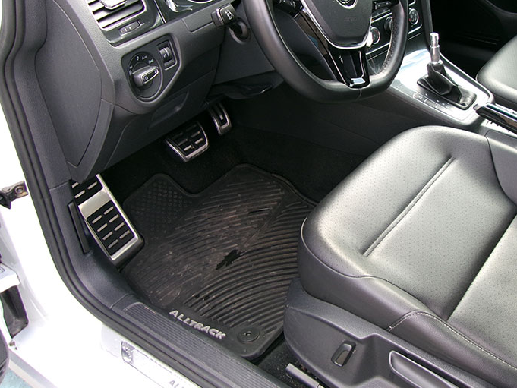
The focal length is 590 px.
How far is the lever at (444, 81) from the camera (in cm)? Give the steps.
Edges: (429, 35), (472, 104)
Actual span ~ 18.3 cm
Apparent span = sqrt((472 - 429)**2 + (104 - 35)**2) = 81 px
Depth = focal length * actual span / apparent span = 590 * 18.3 / 81 = 133.3 cm
